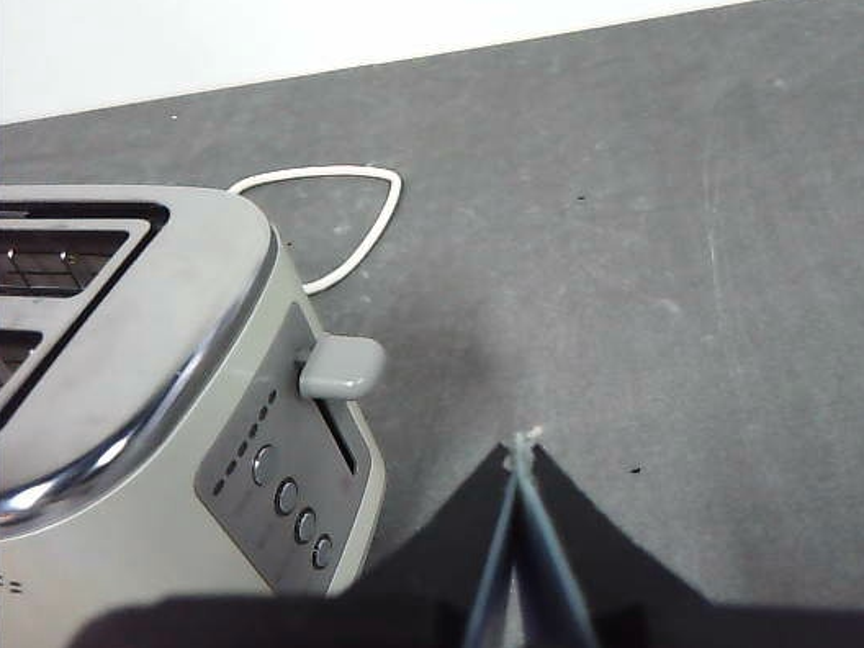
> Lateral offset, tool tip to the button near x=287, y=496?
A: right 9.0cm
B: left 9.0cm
B
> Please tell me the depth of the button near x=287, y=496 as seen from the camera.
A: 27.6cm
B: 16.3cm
A
